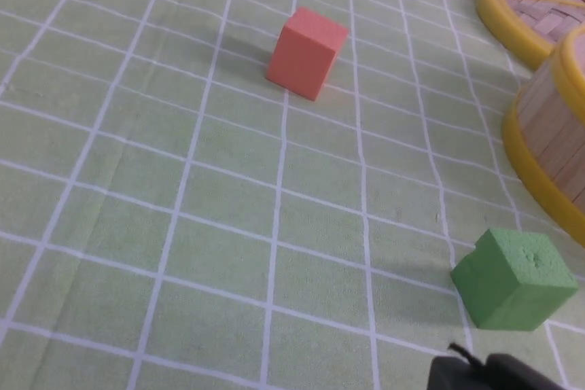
How far apart are the basket at (x=579, y=164) and the green cube at (x=514, y=280) in real space, point to point (cm)? A rough figure will do. Digits only.

13

Looking at the picture, what's the actual width of the green cube (cm)? A rough figure will do. Digits only.

5

Identify the one closer to the camera: the green cube or the basket.

green cube

